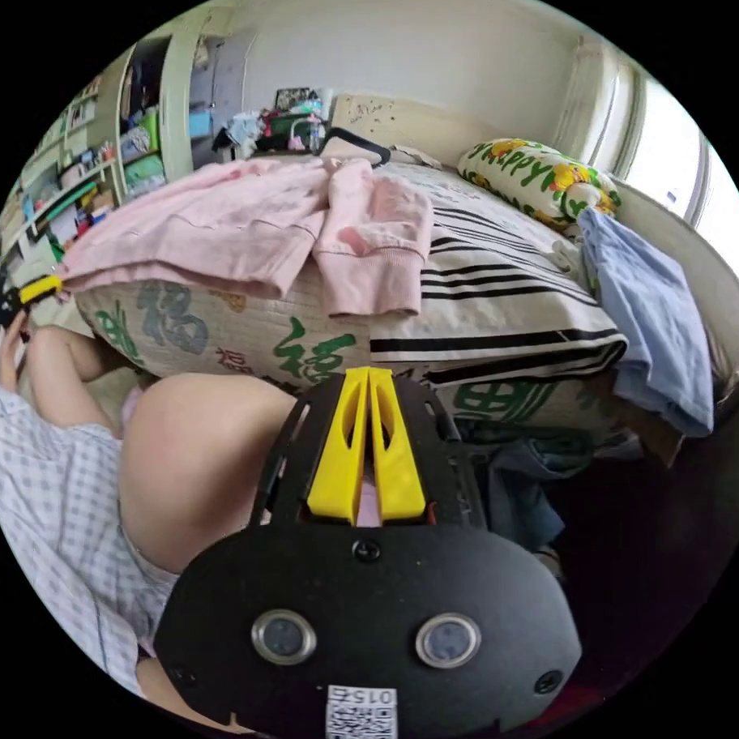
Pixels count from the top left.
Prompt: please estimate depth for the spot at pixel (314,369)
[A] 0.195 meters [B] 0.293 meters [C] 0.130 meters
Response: B

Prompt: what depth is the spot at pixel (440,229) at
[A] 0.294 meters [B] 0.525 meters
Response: A

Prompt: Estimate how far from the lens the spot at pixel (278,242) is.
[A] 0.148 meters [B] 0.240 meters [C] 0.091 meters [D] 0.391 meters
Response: B

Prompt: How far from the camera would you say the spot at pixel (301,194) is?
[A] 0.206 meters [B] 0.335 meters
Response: B

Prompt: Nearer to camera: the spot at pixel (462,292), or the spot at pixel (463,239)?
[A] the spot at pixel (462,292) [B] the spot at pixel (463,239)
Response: A

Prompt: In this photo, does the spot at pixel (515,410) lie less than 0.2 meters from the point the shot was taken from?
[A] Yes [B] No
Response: B

